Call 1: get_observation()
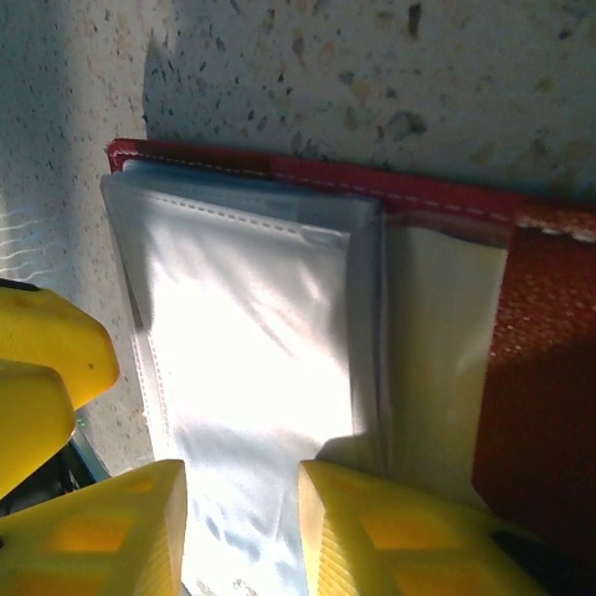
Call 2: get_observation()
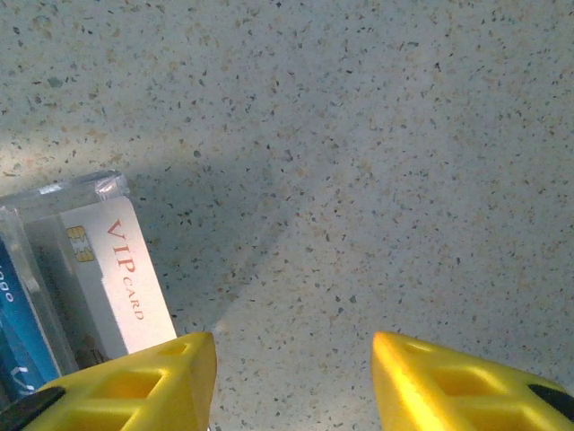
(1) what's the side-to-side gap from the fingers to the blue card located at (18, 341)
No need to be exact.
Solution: 3 inches left
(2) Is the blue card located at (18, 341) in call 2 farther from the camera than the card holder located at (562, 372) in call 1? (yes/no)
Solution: Yes
